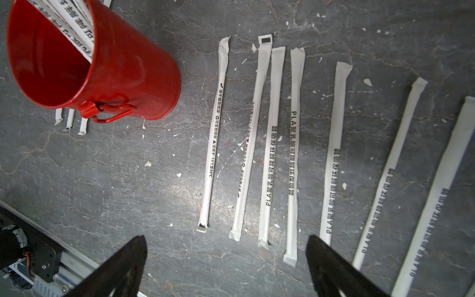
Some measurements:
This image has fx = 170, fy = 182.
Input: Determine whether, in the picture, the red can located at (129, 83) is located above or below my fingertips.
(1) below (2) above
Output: 2
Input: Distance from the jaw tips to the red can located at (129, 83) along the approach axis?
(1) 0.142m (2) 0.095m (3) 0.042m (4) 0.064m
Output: 2
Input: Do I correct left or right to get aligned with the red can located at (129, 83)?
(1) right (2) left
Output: 2
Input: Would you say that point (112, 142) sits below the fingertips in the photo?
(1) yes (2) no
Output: 2
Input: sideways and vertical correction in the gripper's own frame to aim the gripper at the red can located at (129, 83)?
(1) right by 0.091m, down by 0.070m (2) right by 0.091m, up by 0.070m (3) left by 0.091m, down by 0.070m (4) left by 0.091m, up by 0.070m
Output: 4
